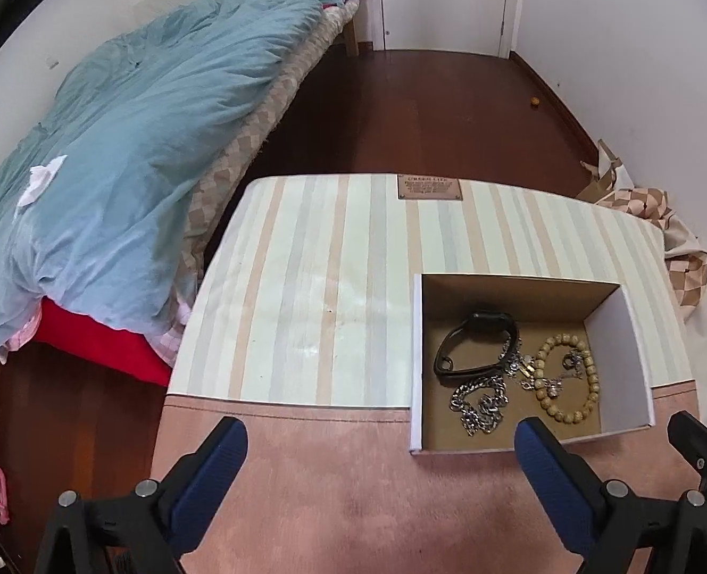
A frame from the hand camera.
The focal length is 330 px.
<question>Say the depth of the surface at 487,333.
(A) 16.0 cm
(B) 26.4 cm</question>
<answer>(B) 26.4 cm</answer>
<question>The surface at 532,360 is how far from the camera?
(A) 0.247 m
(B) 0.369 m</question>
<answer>(A) 0.247 m</answer>
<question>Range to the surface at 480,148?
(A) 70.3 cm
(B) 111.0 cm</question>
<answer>(B) 111.0 cm</answer>
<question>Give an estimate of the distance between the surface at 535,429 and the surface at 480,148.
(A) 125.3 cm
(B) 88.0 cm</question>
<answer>(A) 125.3 cm</answer>
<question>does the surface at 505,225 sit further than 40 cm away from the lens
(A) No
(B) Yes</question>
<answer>(A) No</answer>
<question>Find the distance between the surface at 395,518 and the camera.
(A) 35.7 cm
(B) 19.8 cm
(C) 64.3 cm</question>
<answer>(B) 19.8 cm</answer>
